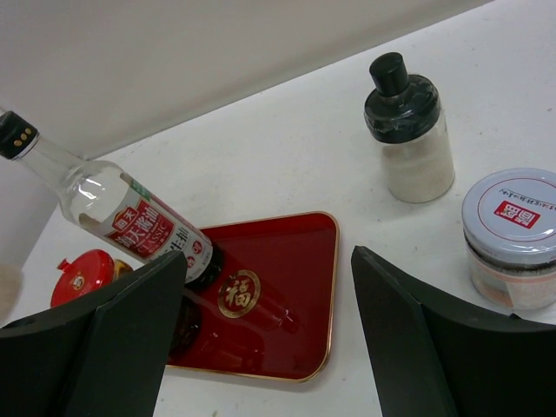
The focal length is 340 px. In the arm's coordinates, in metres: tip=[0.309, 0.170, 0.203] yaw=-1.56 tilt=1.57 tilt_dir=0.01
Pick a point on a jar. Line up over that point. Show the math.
Jar: pixel (508, 210)
Where the gripper would land: (382, 363)
Offset right in the picture: about 0.111 m
Offset up in the picture: about 0.046 m
Picture right, in the arm's axes = (cos(yaw), sin(yaw)) = (cos(-1.56), sin(-1.56)) = (0.011, -1.000)
Picture up, in the arm's axes = (-sin(yaw), cos(yaw)) = (1.000, 0.011)
Move = offset right * picture right + offset up * picture up = 0.111 * (0.011, -1.000) + 0.046 * (1.000, 0.011) = (0.047, -0.110) m
Goal = tip + move = (0.309, 0.170) + (0.047, -0.110) = (0.356, 0.060) m
Distance to move = sqrt(0.047^2 + (-0.110)^2) = 0.120 m
Lined up before moving (within 0.02 m)? 0.120 >= 0.02, so no
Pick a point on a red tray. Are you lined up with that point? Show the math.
Red tray: pixel (267, 308)
Where the gripper would land: (382, 363)
Offset right in the picture: about -0.104 m
Offset up in the picture: about 0.067 m
Picture right, in the arm's axes = (cos(yaw), sin(yaw)) = (cos(-1.56), sin(-1.56)) = (0.011, -1.000)
Picture up, in the arm's axes = (-sin(yaw), cos(yaw)) = (1.000, 0.011)
Move = offset right * picture right + offset up * picture up = -0.104 * (0.011, -1.000) + 0.067 * (1.000, 0.011) = (0.066, 0.105) m
Goal = tip + move = (0.309, 0.170) + (0.066, 0.105) = (0.375, 0.275) m
Distance to move = sqrt(0.066^2 + 0.105^2) = 0.124 m
Lined up (within 0.02 m)? 0.124 >= 0.02, so no
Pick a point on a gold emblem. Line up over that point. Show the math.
Gold emblem: pixel (240, 290)
Where the gripper would land: (382, 363)
Offset right in the picture: about -0.138 m
Offset up in the picture: about 0.095 m
Picture right, in the arm's axes = (cos(yaw), sin(yaw)) = (cos(-1.56), sin(-1.56)) = (0.011, -1.000)
Picture up, in the arm's axes = (-sin(yaw), cos(yaw)) = (1.000, 0.011)
Move = offset right * picture right + offset up * picture up = -0.138 * (0.011, -1.000) + 0.095 * (1.000, 0.011) = (0.093, 0.139) m
Goal = tip + move = (0.309, 0.170) + (0.093, 0.139) = (0.402, 0.309) m
Distance to move = sqrt(0.093^2 + 0.139^2) = 0.167 m
Lined up before moving (within 0.02 m)? 0.167 >= 0.02, so no
